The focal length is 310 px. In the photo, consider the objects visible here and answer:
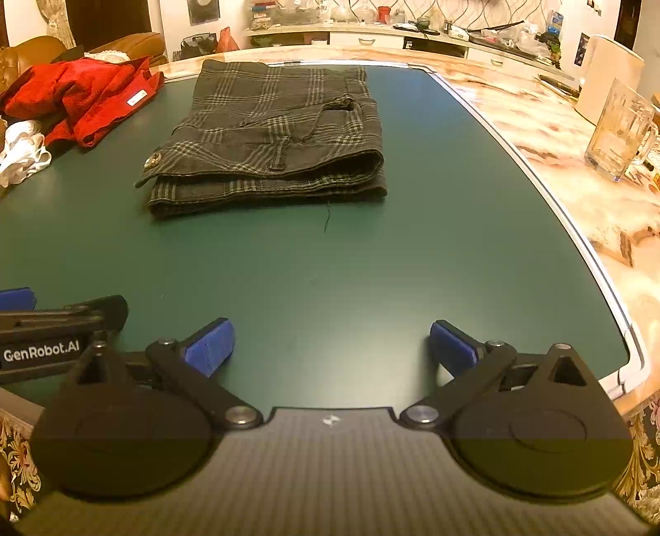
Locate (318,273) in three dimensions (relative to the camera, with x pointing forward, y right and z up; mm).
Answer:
(179, -9, -10)

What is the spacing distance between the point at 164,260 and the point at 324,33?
200.3 centimetres

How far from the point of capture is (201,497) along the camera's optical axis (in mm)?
34

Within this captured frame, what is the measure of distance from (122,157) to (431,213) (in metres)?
0.328

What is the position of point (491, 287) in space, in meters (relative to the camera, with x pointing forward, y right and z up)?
(0.173, 0.098, -0.019)

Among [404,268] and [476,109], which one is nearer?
[404,268]

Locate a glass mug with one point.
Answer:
(619,132)

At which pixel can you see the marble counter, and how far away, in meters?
[578, 198], 0.263 meters

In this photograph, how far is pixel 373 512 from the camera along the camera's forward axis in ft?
0.110

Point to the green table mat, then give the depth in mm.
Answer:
(413, 256), 189 mm

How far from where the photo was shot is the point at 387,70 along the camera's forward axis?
0.452 meters

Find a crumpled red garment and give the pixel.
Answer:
[78, 99]

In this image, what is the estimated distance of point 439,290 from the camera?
0.564 feet

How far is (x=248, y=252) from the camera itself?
189 mm

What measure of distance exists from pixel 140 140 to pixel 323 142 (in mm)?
241

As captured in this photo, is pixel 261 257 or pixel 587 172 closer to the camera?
pixel 261 257

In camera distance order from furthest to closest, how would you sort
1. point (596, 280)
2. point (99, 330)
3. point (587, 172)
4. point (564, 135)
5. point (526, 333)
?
point (564, 135), point (587, 172), point (596, 280), point (526, 333), point (99, 330)

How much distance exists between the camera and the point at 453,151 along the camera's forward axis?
276 mm

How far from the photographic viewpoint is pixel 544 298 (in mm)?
167

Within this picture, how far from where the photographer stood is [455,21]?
1.635 meters

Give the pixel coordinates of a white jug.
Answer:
(606,78)

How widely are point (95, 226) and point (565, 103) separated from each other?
94.8 centimetres
